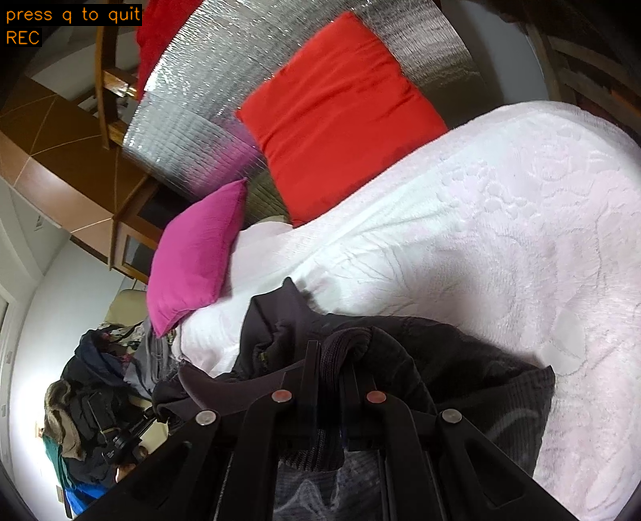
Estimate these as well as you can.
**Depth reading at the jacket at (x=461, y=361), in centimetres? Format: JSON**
{"answer_cm": 14.7}

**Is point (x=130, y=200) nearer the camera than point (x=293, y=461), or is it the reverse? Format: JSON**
{"answer": "point (x=293, y=461)"}

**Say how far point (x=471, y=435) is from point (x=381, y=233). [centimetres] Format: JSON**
{"answer_cm": 28.0}

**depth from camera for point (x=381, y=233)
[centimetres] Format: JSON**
{"answer_cm": 31.1}

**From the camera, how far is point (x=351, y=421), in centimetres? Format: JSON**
{"answer_cm": 7.1}

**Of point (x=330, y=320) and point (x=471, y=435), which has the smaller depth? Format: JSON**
{"answer": "point (x=471, y=435)"}

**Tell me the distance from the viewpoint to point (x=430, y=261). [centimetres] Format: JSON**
{"answer_cm": 23.8}

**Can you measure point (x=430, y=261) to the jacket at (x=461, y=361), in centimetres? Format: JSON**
{"answer_cm": 12.0}

